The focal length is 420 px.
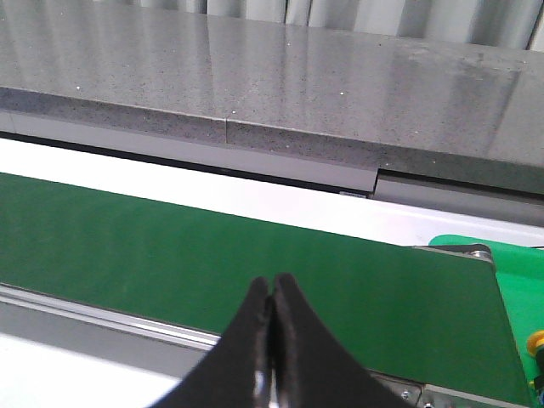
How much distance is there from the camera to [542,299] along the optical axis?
1.525 feet

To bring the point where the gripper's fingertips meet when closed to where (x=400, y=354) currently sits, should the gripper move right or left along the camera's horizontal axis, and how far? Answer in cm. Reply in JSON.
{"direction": "right", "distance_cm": 9.6}

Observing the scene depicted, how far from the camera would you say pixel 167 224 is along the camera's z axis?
42.8cm

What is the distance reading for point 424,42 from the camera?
39.56 inches

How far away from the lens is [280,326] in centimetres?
8.7

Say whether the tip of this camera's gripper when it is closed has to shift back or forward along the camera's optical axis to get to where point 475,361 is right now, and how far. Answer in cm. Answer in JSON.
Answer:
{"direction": "forward", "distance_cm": 20.1}

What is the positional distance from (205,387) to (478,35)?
1.18 m

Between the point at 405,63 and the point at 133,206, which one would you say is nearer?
the point at 133,206

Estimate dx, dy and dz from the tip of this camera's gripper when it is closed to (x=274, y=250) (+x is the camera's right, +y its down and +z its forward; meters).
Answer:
(0.003, 0.023, 0.289)

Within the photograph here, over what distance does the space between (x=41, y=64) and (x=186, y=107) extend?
0.960 ft

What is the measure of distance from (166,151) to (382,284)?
1.307ft

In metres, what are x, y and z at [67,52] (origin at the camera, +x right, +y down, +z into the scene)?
(-0.363, -0.256, 0.761)

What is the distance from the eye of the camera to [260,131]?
0.58 metres

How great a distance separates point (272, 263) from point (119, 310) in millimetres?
137

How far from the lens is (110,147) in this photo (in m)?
0.66

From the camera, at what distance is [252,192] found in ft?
1.98

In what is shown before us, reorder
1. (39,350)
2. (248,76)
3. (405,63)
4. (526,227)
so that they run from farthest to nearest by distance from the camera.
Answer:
(405,63) > (248,76) > (526,227) > (39,350)

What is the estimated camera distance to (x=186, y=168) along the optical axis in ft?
2.15

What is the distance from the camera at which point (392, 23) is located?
40.94 inches

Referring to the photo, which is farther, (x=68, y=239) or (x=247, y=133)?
(x=247, y=133)

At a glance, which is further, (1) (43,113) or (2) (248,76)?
(2) (248,76)

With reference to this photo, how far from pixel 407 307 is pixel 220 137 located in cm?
35.0

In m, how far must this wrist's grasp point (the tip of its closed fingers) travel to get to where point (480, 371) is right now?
0.27

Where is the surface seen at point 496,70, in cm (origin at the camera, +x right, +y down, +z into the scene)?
(45.8, -24.8, 85.0)

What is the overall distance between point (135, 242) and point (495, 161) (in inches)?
17.39

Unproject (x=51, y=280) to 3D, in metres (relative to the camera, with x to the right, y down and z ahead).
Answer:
(-0.185, 0.073, 0.359)

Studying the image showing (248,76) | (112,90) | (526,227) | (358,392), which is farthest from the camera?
(248,76)
